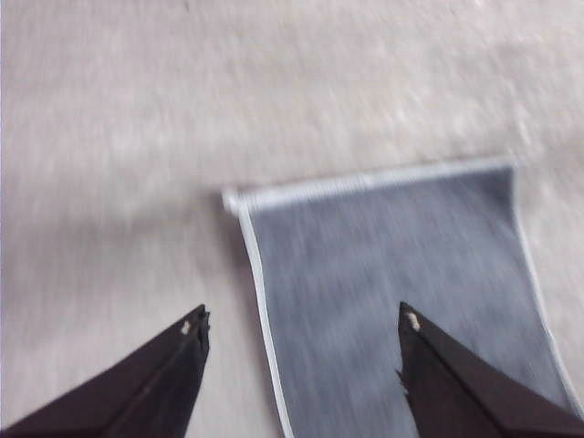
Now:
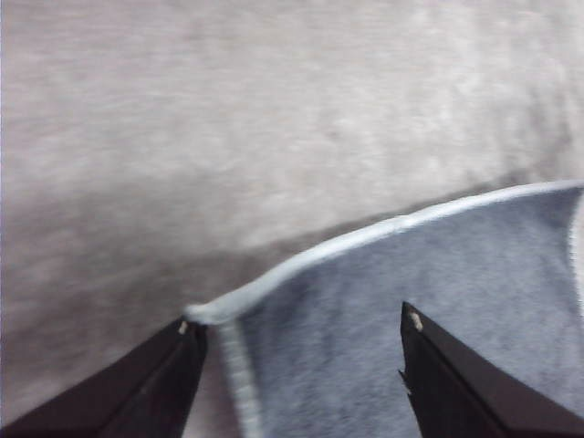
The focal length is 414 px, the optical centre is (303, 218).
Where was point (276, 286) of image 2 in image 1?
[275, 210]
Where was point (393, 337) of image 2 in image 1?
[356, 252]
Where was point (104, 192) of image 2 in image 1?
[181, 149]
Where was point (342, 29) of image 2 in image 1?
[322, 60]
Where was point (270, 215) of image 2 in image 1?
[273, 169]
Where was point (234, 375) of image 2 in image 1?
[249, 255]
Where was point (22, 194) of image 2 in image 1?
[142, 147]
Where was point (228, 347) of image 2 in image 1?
[246, 239]
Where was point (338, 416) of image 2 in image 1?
[315, 292]
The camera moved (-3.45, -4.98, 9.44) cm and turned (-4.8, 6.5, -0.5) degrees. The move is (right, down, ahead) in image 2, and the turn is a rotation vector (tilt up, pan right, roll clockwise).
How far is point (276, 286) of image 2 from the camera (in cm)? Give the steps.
In image 1: (275, 210)
Lens distortion: small
Without the rotation = (275, 210) rotated by (4.8, -6.5, 0.5) degrees = (227, 174)
Parallax in y = 174 − 286 = -112 px
Pixels from centre = 174 − 218 = -44 px
Depth = (focal length × move down − pixels from centre × move ahead) / parallax = (414 × (-4.98) − (-44) × 9.44) / (-112) = (-2061.72 − (-415.36)) / (-112) = -1646.36 / (-112) = 14.7 cm
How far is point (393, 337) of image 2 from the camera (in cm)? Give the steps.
In image 1: (356, 252)
Lens distortion: small
Without the rotation = (356, 252) rotated by (4.8, -6.5, 0.5) degrees = (308, 217)
Parallax in y = 217 − 337 = -120 px
Pixels from centre = 217 − 218 = -1 px
Depth = (focal length × move down − pixels from centre × move ahead) / parallax = (414 × (-4.98) − (-1) × 9.44) / (-120) = (-2061.72 − (-9.44)) / (-120) = -2052.28 / (-120) = 17.1 cm
